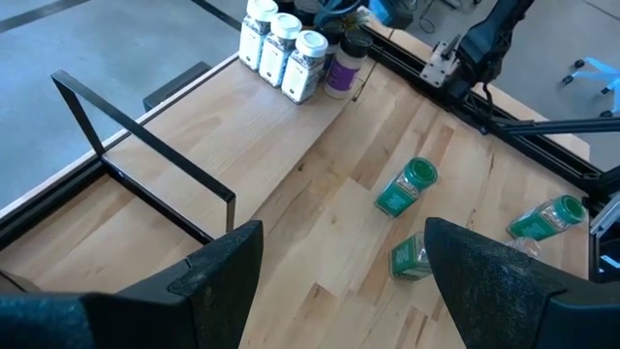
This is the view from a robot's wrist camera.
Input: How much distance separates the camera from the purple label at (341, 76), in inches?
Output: 20.1
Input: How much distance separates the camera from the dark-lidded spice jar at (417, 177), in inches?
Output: 16.8
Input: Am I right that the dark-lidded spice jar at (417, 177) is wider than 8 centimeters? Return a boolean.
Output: False
